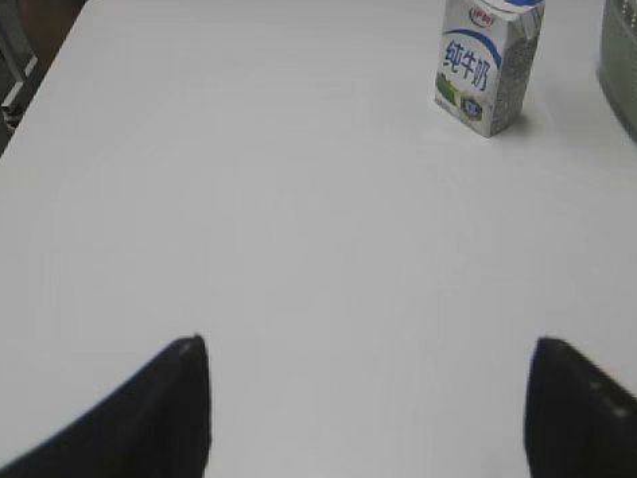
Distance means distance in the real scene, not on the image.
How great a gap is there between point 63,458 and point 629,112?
511 millimetres

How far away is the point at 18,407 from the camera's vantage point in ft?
1.286

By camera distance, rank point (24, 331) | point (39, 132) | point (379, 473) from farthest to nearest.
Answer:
1. point (39, 132)
2. point (24, 331)
3. point (379, 473)

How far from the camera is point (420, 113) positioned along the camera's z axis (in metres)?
0.545

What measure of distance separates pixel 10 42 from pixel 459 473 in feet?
5.148

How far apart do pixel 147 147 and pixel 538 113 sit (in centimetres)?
31.9

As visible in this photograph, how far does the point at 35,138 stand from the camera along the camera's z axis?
21.56 inches

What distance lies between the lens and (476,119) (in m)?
0.516

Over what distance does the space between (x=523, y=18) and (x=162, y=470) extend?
16.74 inches

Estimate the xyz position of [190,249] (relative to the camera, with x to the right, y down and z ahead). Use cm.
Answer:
(-8.8, 0.7, 46.1)

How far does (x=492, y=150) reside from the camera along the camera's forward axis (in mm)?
511

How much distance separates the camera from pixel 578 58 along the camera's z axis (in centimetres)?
58.4

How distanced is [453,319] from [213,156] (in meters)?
0.231

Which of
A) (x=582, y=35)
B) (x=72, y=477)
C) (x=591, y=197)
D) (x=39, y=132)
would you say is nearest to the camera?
(x=72, y=477)

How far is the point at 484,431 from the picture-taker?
14.32 inches

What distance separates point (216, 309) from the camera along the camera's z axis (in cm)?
42.7

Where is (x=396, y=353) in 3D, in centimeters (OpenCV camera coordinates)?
(4.7, 6.9, 39.8)

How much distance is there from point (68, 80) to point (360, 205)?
0.302 metres

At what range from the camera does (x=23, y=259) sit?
46.4cm

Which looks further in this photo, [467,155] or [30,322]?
[467,155]

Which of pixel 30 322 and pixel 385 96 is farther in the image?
pixel 385 96

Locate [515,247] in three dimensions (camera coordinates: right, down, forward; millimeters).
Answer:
(134, 6, 446)

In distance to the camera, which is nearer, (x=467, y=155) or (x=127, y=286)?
(x=127, y=286)
